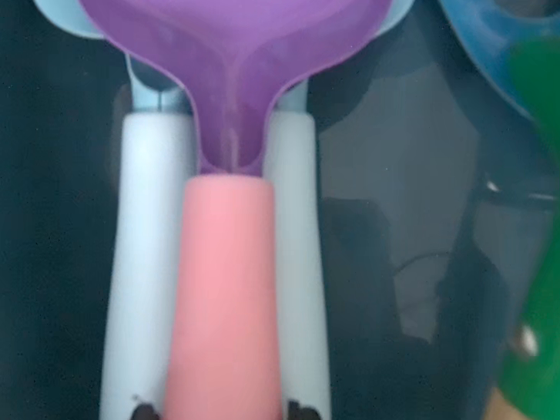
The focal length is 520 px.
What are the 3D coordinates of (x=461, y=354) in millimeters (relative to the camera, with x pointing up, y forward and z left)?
(-29, 126, -40)

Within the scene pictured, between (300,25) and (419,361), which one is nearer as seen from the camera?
(300,25)

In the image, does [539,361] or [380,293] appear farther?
[380,293]

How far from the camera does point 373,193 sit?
0.414 feet

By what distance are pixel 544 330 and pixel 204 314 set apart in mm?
55

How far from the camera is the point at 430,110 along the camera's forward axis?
0.411 feet

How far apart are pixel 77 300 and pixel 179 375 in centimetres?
4.5

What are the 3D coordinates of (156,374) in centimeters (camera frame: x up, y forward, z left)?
(-3.0, 10.2, 2.5)

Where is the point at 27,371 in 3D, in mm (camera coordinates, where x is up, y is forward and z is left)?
(-30, 104, 52)

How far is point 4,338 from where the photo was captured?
0.099 m

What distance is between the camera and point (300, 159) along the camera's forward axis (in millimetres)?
110

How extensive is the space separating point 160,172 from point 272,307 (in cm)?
3.6

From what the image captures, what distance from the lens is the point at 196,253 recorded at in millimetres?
89

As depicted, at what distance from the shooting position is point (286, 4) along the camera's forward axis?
0.102 metres

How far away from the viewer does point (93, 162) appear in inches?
4.90

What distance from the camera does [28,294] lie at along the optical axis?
10.7 cm

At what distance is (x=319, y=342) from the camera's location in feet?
0.351

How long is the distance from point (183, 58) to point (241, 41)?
0.012 m

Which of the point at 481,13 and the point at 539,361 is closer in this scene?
the point at 539,361

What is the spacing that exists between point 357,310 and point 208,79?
0.062 metres

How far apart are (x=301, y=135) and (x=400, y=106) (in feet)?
0.097
